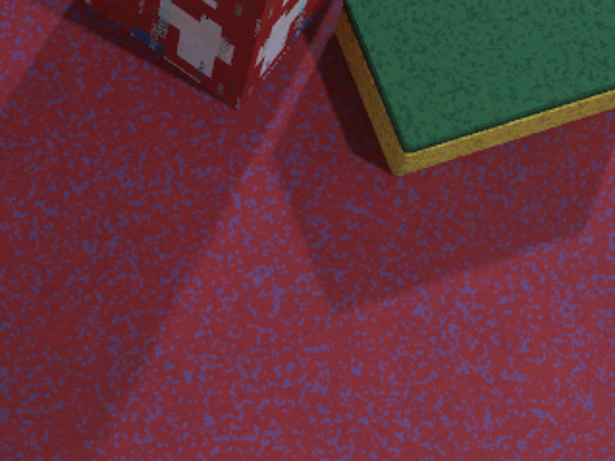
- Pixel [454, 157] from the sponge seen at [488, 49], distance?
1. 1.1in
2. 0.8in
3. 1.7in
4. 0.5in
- 3
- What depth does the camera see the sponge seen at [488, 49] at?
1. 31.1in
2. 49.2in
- 1
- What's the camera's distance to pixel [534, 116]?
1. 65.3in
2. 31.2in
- 2
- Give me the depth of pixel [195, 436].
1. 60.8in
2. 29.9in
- 2
